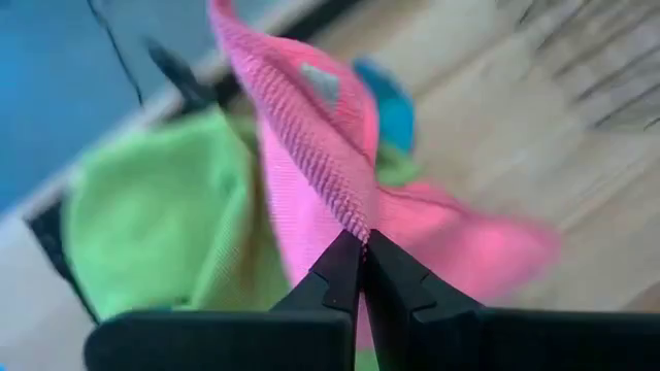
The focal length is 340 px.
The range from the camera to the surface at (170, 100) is 0.30m.
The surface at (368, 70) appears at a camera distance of 0.29m.
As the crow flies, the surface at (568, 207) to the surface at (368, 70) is 0.21m.
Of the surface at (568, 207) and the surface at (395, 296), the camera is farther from the surface at (568, 207).
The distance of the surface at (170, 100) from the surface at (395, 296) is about 0.30m.
